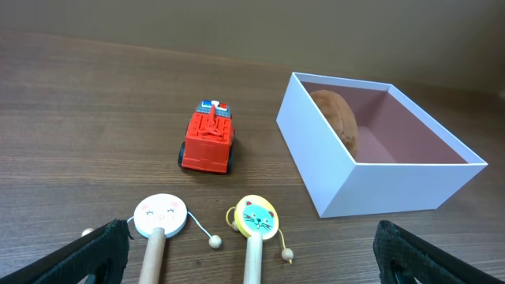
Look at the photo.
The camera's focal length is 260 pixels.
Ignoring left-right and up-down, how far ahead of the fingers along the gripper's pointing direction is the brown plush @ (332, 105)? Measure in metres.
0.263 metres
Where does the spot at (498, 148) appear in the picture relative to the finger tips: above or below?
above
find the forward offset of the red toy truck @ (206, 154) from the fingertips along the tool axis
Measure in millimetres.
175 millimetres
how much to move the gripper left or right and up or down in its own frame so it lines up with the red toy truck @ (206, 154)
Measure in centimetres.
5.1 centimetres to the left, 6.2 centimetres down
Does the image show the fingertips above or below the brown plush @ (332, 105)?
below
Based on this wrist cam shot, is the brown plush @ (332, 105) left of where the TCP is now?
no
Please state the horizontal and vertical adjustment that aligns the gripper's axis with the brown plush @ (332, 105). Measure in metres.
0.107 metres to the right, 0.035 metres down
